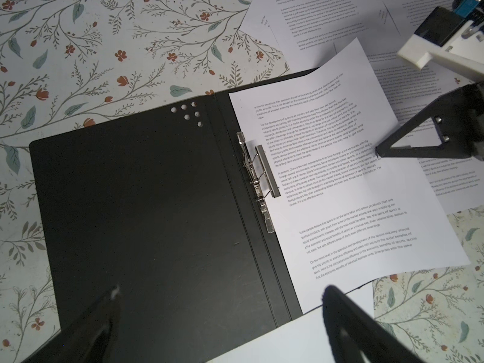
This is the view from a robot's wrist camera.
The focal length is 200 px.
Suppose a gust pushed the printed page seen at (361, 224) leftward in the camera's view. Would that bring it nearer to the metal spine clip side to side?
Yes
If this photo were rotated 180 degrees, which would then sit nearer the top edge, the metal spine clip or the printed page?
The printed page
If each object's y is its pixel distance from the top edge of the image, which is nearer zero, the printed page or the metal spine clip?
The metal spine clip
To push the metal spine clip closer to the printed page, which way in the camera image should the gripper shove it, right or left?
Right
